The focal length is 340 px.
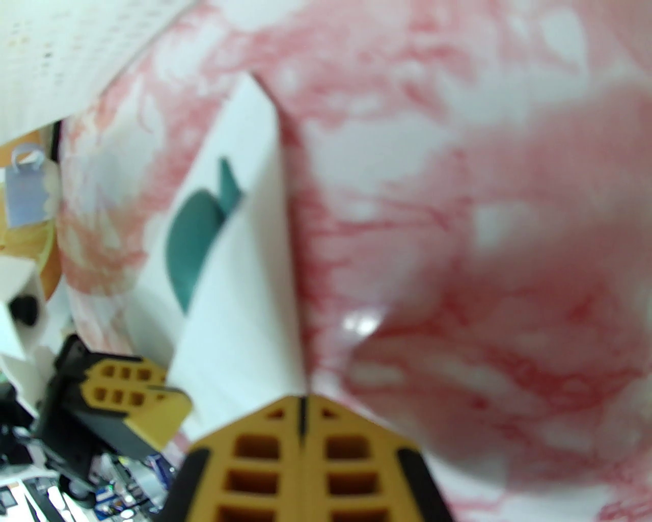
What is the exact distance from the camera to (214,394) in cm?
14.7

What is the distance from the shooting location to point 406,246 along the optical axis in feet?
0.252

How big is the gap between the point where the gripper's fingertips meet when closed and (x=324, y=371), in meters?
0.016

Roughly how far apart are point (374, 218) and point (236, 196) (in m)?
0.049

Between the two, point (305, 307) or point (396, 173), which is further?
point (305, 307)

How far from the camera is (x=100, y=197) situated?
0.228m

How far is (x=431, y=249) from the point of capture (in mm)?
73

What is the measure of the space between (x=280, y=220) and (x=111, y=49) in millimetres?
122

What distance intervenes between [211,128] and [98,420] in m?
0.159

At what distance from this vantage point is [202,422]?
6.79 inches

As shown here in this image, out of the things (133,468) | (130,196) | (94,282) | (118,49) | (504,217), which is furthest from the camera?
(133,468)

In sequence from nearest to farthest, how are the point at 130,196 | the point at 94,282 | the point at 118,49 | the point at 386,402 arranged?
1. the point at 386,402
2. the point at 118,49
3. the point at 130,196
4. the point at 94,282

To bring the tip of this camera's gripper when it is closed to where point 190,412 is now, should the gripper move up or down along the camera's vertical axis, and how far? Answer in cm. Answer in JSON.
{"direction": "down", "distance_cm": 4.9}

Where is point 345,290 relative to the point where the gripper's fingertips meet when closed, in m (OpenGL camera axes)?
(0.008, 0.037, -0.001)

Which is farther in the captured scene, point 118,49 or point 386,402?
point 118,49

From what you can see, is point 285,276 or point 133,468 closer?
point 285,276

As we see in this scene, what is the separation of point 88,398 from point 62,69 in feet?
0.557

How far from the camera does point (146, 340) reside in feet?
0.658

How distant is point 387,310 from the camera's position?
0.273 ft

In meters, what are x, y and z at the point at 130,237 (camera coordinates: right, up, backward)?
(-0.109, 0.005, -0.191)

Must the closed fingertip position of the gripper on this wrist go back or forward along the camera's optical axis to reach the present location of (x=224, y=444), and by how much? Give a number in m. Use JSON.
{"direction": "back", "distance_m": 0.028}

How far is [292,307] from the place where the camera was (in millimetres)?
104

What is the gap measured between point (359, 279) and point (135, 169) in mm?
146

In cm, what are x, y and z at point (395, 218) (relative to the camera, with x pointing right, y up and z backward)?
(2.1, 0.6, -7.7)

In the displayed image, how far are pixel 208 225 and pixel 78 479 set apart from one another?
0.611 ft

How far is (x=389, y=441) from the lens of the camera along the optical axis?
6.2 cm

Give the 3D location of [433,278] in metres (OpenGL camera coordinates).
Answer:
(0.029, -0.007, -0.074)
